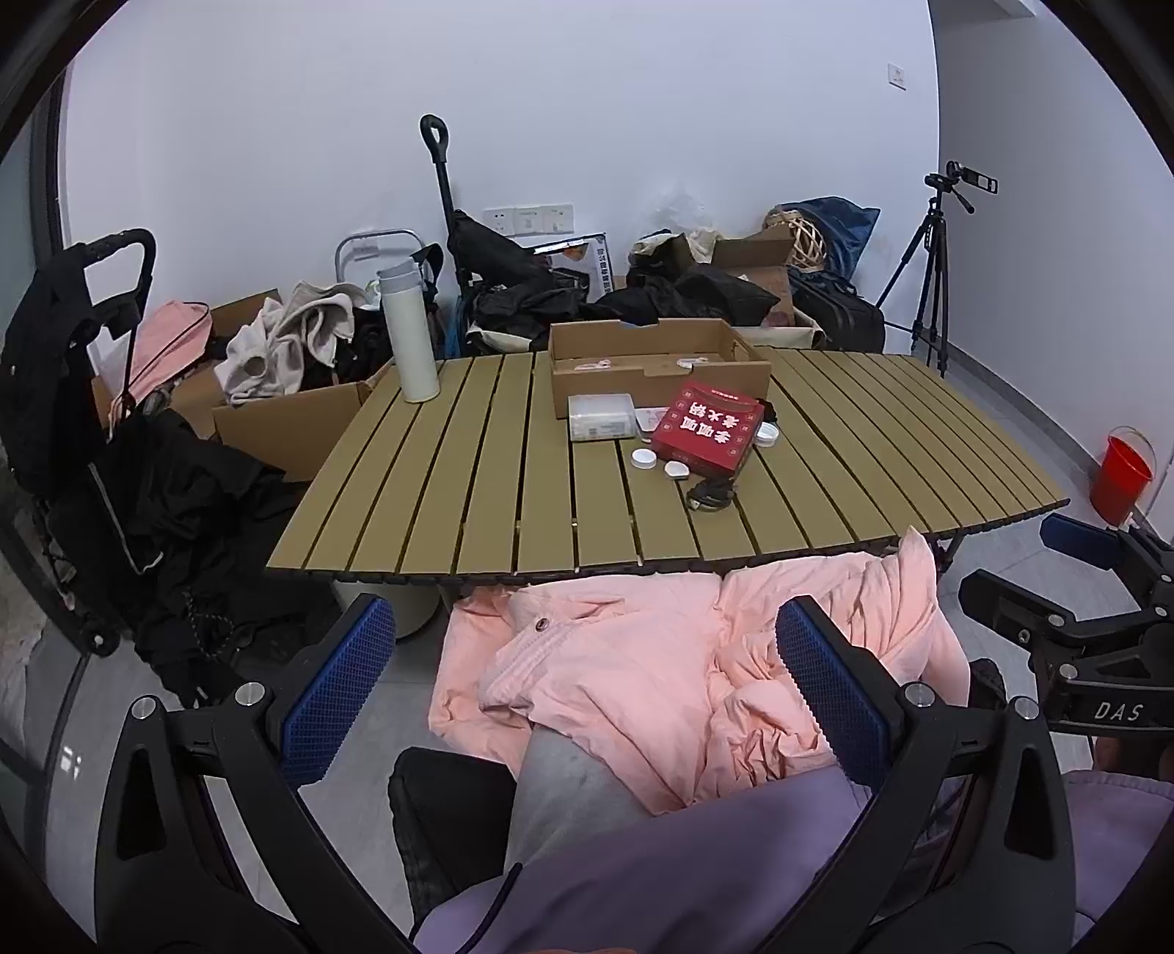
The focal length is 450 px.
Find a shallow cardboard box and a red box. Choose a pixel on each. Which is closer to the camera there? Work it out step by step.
Shallow cardboard box: pixel (666, 343), depth ≈ 76.7 cm
Red box: pixel (706, 428), depth ≈ 50.4 cm
Depths: 50.4 < 76.7
Closer to the camera: red box
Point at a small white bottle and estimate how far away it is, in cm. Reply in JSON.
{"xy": [401, 289], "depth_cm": 57.3}
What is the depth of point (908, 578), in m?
0.251
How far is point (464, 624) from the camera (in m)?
0.433
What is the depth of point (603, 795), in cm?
21.5
